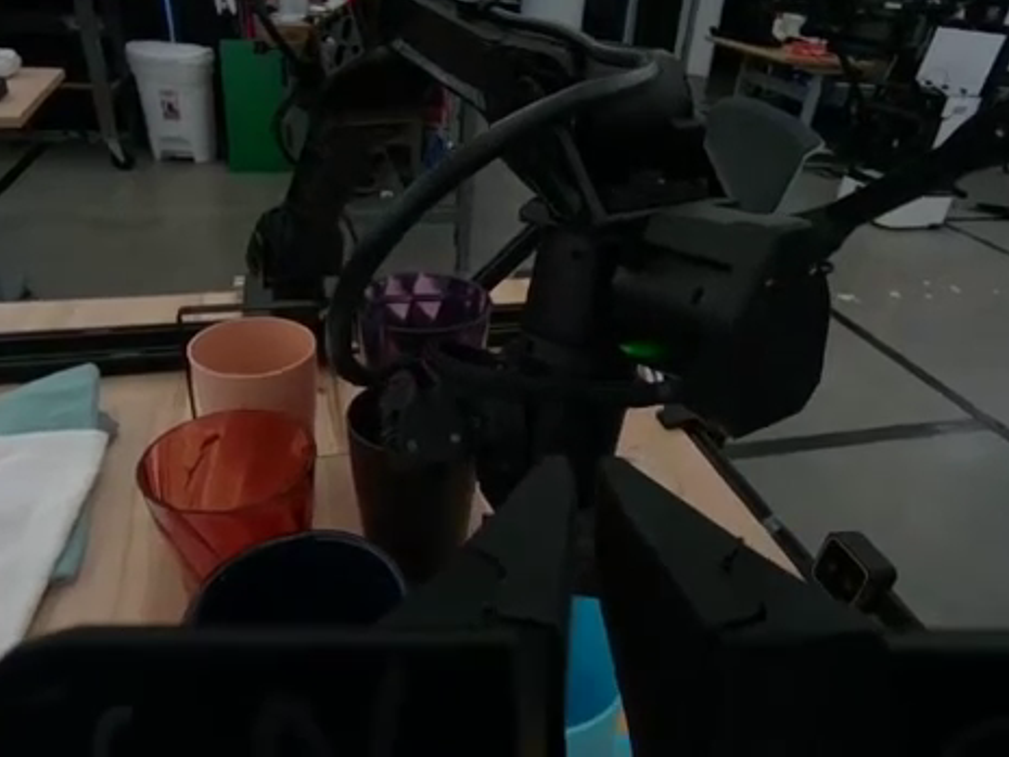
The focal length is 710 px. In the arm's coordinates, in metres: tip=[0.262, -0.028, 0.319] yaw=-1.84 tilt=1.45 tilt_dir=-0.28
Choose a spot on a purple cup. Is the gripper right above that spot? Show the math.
Purple cup: pixel (426, 309)
Where the gripper would land: below the picture
Error right in the picture ~ -0.075 m
Error up in the picture ~ 0.368 m
Picture right, in the arm's axes = (cos(yaw), sin(yaw)) = (cos(-1.84), sin(-1.84)) = (-0.266, -0.964)
Picture up, in the arm's axes = (-sin(yaw), cos(yaw)) = (0.964, -0.266)
Move = error right * picture right + error up * picture up = -0.075 * (-0.266, -0.964) + 0.368 * (0.964, -0.266) = (0.375, -0.026) m
Target = tip + move = (0.262, -0.028) + (0.375, -0.026) = (0.637, -0.054) m
Length of the move = sqrt(0.375**2 + (-0.026)**2) = 0.376 m
Lined up (within 0.02 m)? 0.376 >= 0.02, so no
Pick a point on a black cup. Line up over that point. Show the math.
Black cup: pixel (315, 580)
Where the gripper would land: below the picture
Error right in the picture ~ -0.110 m
Error up in the picture ~ 0.189 m
Picture right, in the arm's axes = (cos(yaw), sin(yaw)) = (cos(-1.84), sin(-1.84)) = (-0.266, -0.964)
Picture up, in the arm's axes = (-sin(yaw), cos(yaw)) = (0.964, -0.266)
Move = error right * picture right + error up * picture up = -0.110 * (-0.266, -0.964) + 0.189 * (0.964, -0.266) = (0.211, 0.056) m
Target = tip + move = (0.262, -0.028) + (0.211, 0.056) = (0.473, 0.028) m
Length of the move = sqrt(0.211**2 + 0.056**2) = 0.218 m
Lined up before the move (within 0.02 m)? 0.218 >= 0.02, so no
